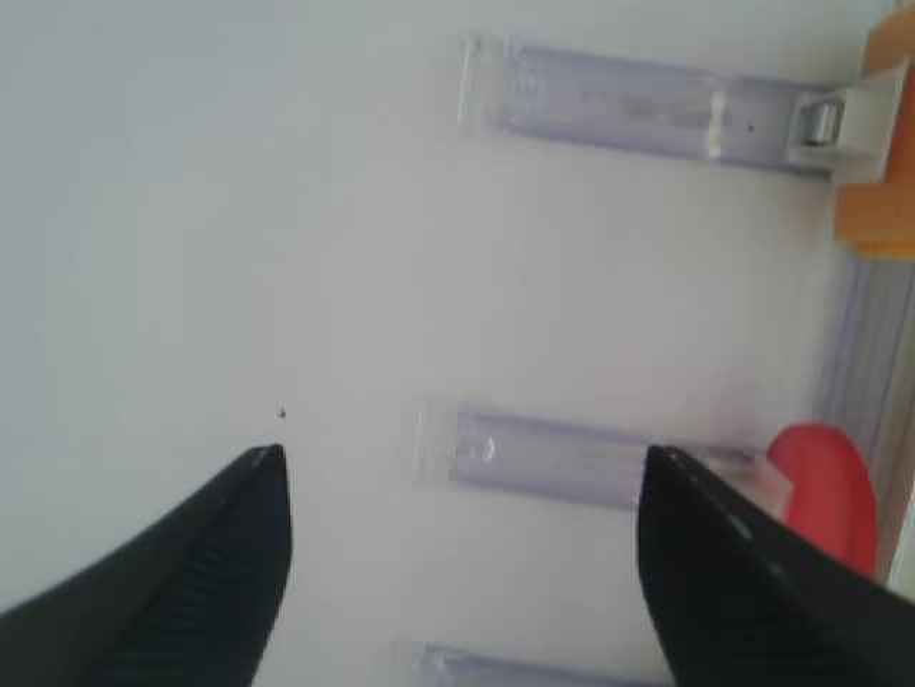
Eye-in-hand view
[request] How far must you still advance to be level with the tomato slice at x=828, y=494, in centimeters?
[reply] 9.8 centimeters
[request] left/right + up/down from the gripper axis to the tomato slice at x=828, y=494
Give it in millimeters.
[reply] right 126 millimeters; down 75 millimeters
